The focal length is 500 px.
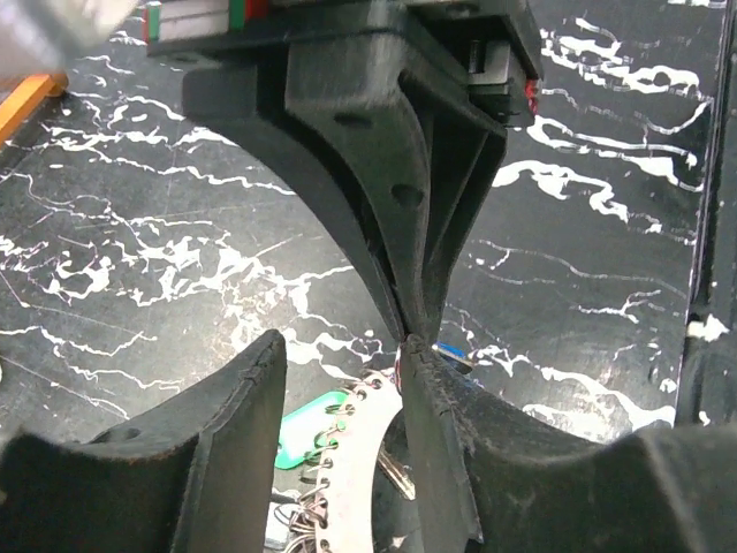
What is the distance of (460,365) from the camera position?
0.247 meters

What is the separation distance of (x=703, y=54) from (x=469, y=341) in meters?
0.266

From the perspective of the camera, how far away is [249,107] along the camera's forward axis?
0.097 metres

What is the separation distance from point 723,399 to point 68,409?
323 mm

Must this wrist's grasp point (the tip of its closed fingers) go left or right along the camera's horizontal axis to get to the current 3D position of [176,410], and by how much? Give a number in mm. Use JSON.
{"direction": "left", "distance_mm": 24}

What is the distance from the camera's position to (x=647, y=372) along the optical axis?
0.237 m

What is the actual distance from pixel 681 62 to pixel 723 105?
0.045 meters

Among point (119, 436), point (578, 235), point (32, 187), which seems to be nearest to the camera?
point (119, 436)

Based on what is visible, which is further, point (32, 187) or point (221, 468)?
point (32, 187)

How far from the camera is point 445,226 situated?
6.17 inches

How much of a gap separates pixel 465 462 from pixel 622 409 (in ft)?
0.646

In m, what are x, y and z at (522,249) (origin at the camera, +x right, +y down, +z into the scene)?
(0.085, -0.015, 0.278)

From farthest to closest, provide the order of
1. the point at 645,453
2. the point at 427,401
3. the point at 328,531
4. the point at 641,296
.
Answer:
the point at 641,296 → the point at 328,531 → the point at 427,401 → the point at 645,453

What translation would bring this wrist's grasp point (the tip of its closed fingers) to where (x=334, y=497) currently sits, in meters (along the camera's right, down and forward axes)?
(-0.005, 0.065, 0.039)

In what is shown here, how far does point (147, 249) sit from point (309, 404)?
150 mm

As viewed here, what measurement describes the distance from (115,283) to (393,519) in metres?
0.207

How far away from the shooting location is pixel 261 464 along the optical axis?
106 mm

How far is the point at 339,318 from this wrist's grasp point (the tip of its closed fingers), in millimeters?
119

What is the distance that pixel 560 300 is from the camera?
10.25 inches

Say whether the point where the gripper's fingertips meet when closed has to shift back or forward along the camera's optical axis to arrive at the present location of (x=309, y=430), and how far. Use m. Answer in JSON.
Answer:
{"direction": "forward", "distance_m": 0.077}

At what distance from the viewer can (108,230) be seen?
316 millimetres

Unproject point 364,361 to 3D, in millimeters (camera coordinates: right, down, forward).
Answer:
(-2, 43, 254)

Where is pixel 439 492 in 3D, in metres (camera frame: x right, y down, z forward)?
(0.012, 0.037, 0.085)

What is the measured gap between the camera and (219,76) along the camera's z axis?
0.325ft

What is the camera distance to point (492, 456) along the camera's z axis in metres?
0.055

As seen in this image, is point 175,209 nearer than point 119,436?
No

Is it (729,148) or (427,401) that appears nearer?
(427,401)
